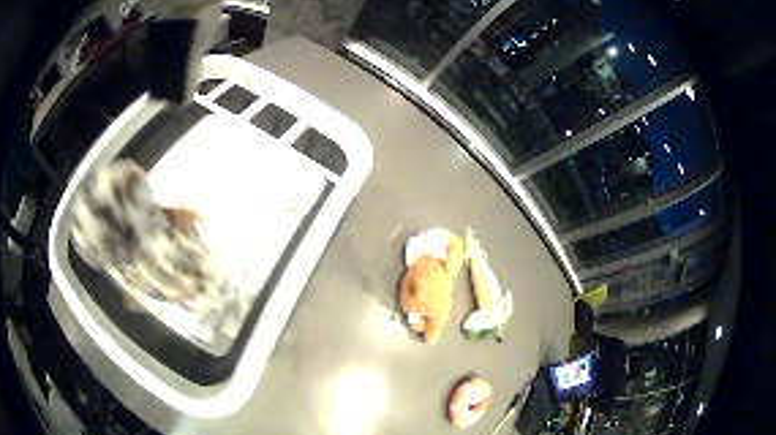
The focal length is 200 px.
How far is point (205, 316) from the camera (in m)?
0.209
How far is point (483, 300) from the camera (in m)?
0.424
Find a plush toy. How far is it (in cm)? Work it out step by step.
Pixel: (437, 251)
Edges: (415, 329), (440, 229)
Size in the image = √((440 − 415)² + (329 − 229)²) = 103 px
True size ≈ 18.7 cm
Distance from the camera = focal length × true size / size in the image = 200 × 18.7 / 103 = 36.3 cm
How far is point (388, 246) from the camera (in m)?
0.387
